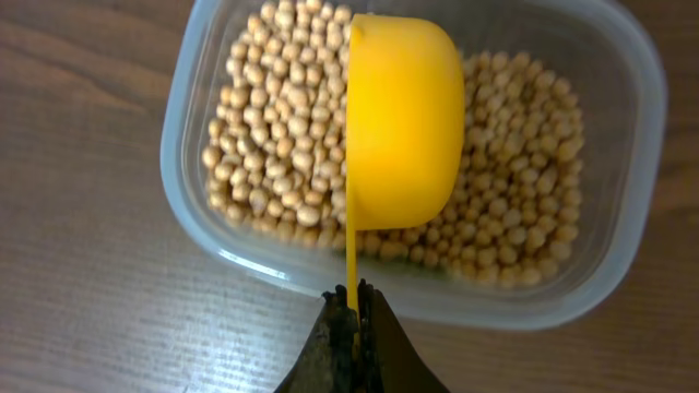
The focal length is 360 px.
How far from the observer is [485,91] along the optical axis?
0.14 meters

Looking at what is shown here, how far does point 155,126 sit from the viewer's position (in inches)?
7.47

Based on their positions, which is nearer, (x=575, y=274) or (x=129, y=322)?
(x=575, y=274)

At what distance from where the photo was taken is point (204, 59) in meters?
0.12

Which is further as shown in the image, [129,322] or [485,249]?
[129,322]

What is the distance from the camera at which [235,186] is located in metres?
0.13

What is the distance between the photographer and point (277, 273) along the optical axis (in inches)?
4.56

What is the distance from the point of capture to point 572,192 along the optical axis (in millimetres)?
131

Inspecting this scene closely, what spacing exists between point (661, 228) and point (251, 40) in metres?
0.22

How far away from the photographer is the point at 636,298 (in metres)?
0.18

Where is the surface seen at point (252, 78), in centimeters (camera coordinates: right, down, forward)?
(-3.4, -4.3, 13.0)

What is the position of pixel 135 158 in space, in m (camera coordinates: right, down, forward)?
(-0.113, -0.019, 0.189)

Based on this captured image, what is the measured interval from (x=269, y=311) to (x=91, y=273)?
0.10m

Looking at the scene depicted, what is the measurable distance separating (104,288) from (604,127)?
9.54 inches

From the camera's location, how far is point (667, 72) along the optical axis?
0.19m

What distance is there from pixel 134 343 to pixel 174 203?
119mm

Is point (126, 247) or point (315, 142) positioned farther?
point (126, 247)

